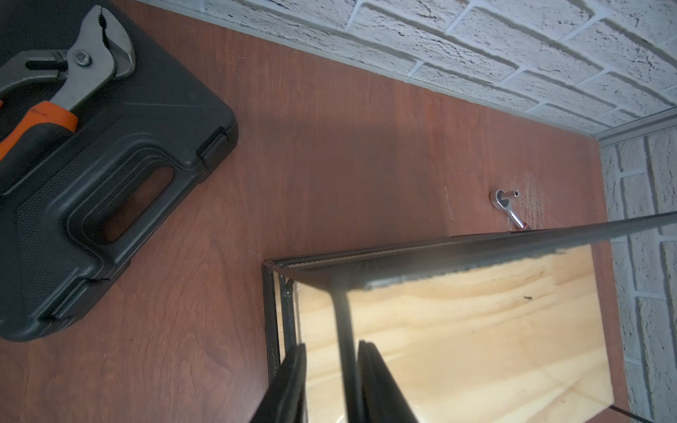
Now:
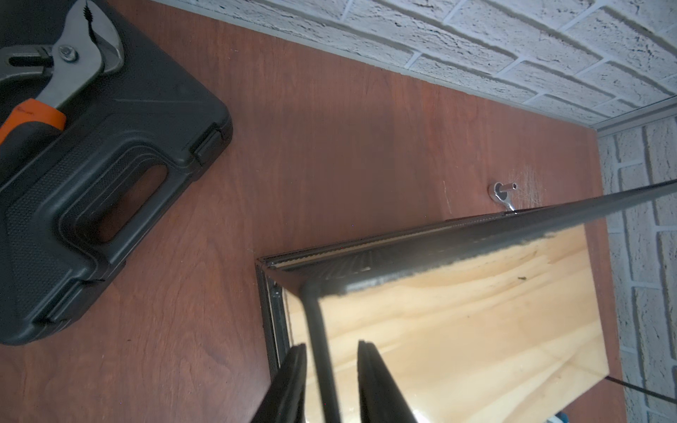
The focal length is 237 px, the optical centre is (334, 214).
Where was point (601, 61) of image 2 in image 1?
[602, 72]
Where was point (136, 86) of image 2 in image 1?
[146, 90]
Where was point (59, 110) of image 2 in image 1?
[72, 112]
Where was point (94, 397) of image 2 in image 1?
[95, 396]
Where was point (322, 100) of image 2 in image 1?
[325, 106]
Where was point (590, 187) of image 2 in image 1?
[592, 195]
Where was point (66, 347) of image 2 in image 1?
[69, 345]
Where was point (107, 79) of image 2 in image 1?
[118, 83]
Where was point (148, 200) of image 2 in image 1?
[154, 201]
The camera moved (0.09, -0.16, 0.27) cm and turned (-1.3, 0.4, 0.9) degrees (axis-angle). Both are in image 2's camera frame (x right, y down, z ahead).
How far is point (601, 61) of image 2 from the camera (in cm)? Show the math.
Match in image 1: (602, 72)
Lens distortion: small, but non-square pixels can throw off triangulation
Depth ≈ 40.9 cm
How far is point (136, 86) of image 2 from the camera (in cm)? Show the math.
Match in image 1: (146, 90)
Lens distortion: small, but non-square pixels can throw off triangulation
Depth ≈ 20.0 cm
